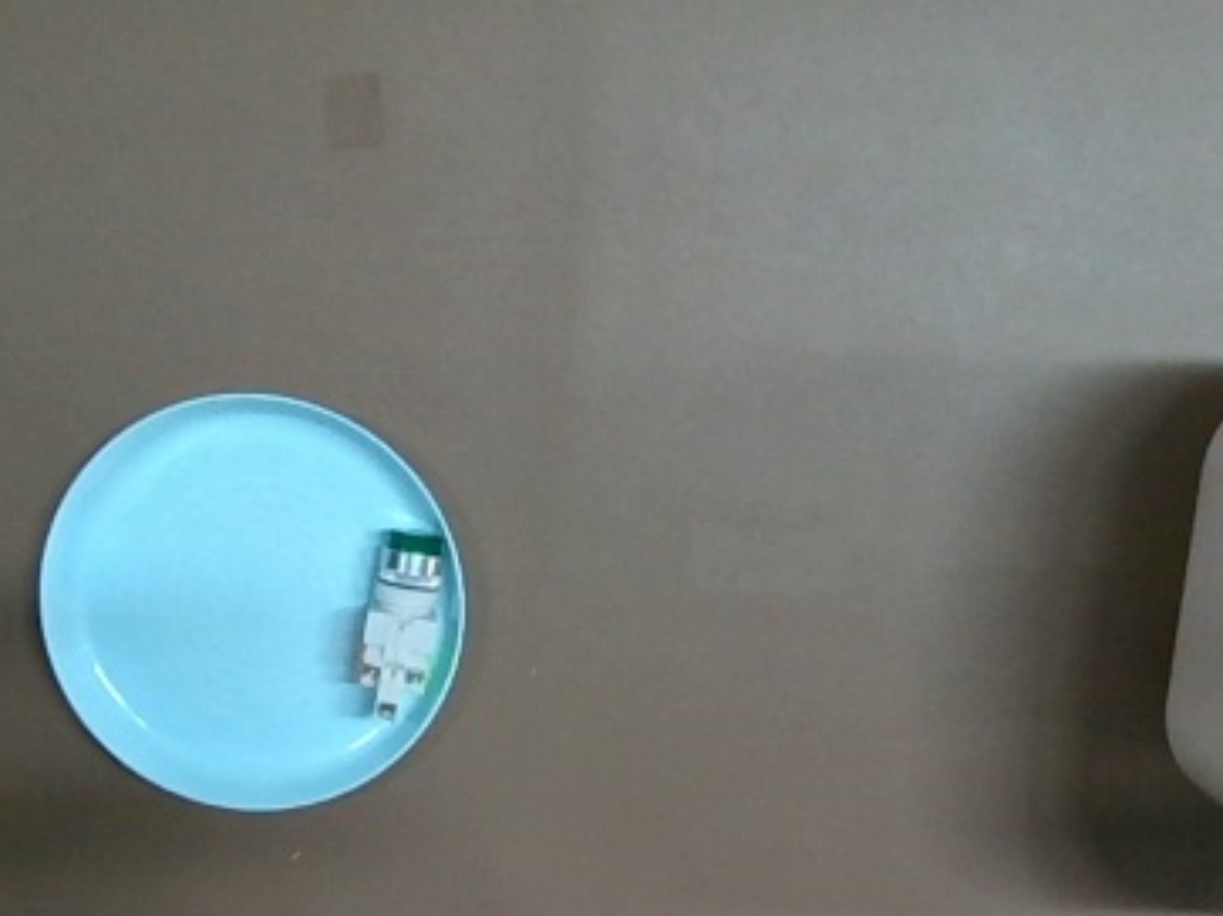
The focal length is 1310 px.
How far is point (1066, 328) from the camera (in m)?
0.568
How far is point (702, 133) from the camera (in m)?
0.549
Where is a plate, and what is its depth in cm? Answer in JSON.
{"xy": [217, 614], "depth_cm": 58.5}
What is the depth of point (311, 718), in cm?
59.6
